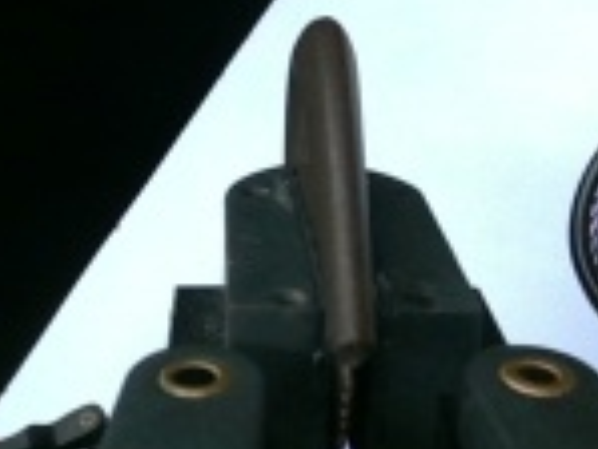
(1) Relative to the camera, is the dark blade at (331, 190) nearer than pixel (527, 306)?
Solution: yes
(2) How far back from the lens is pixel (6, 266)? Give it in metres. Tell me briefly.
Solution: The range from the camera to pixel (6, 266) is 1.244 m.
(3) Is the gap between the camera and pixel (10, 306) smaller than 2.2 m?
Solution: yes
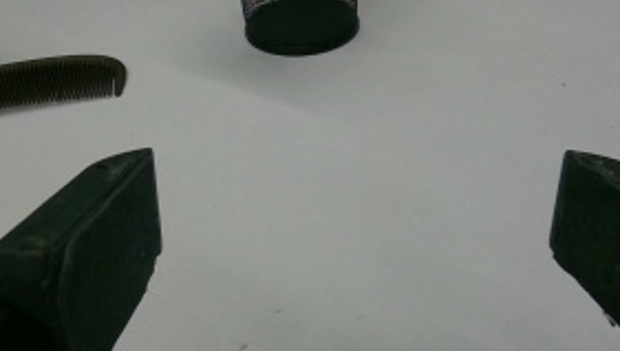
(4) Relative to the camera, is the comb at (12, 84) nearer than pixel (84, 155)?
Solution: no
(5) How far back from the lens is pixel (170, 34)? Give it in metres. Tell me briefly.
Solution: The range from the camera to pixel (170, 34) is 0.353 m.
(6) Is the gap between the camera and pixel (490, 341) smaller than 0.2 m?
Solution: yes
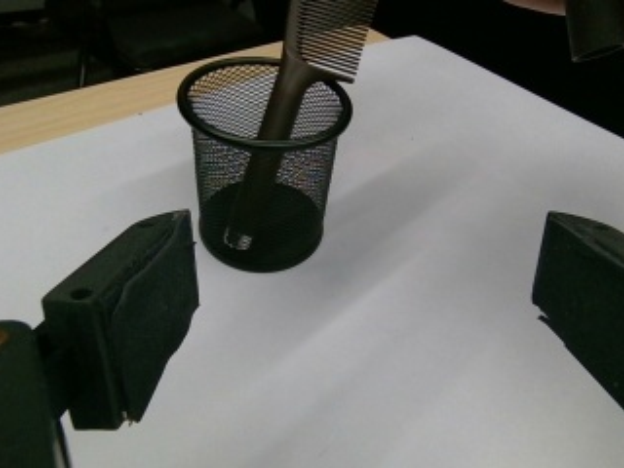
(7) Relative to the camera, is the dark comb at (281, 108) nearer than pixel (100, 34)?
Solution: yes
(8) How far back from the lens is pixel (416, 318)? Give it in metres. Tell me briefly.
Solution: The range from the camera to pixel (416, 318) is 0.256 m.
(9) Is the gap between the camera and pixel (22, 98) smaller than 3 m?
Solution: yes
